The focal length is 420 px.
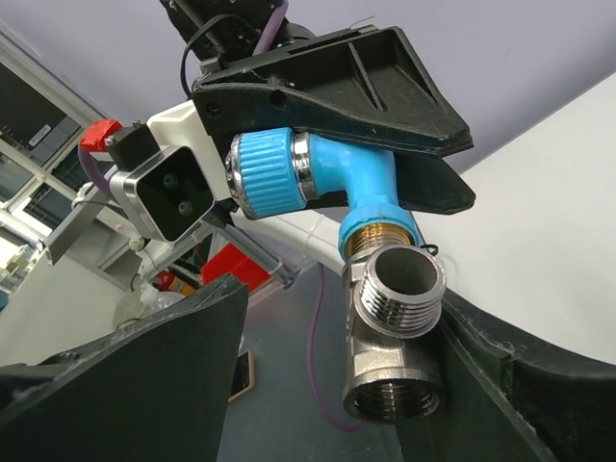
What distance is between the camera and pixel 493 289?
1.821 feet

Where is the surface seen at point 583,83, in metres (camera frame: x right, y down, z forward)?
(0.490, -0.263, 0.702)

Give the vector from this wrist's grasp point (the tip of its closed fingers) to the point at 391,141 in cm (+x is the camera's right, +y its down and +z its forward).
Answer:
(2.5, -5.1, 0.5)

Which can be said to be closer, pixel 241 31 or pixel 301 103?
pixel 301 103

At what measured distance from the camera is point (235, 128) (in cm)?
19.3

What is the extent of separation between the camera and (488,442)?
76mm

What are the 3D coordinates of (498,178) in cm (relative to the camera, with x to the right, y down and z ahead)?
(31.9, -8.8, 67.5)

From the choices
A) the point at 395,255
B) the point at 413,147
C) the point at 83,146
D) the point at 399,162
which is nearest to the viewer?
the point at 395,255

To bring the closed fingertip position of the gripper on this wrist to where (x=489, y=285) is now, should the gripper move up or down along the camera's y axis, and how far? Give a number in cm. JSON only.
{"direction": "down", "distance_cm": 5.8}

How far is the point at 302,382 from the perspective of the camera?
691 millimetres

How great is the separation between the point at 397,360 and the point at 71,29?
693 millimetres

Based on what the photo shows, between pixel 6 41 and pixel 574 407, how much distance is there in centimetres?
74.2

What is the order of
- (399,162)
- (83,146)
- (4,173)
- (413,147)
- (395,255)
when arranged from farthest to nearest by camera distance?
(4,173)
(83,146)
(399,162)
(413,147)
(395,255)

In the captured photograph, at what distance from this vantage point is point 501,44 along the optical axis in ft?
2.159

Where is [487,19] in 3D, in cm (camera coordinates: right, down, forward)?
(28.5, -33.5, 63.5)

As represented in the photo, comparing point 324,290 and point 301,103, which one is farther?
point 324,290

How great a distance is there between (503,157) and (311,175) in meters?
0.631

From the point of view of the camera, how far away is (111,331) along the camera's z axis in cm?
260.9

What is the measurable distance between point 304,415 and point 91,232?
260.9cm

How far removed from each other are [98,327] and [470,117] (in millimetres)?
2511

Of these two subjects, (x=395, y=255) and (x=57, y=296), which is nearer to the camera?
(x=395, y=255)

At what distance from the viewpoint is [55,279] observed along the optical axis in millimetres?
2516

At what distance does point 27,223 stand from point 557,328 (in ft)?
9.239

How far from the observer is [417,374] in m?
0.094

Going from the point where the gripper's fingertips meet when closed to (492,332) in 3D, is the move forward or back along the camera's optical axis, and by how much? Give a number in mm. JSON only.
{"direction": "back", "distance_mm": 64}

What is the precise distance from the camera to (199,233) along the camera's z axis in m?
1.343

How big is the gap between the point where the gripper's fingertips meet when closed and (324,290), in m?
0.657
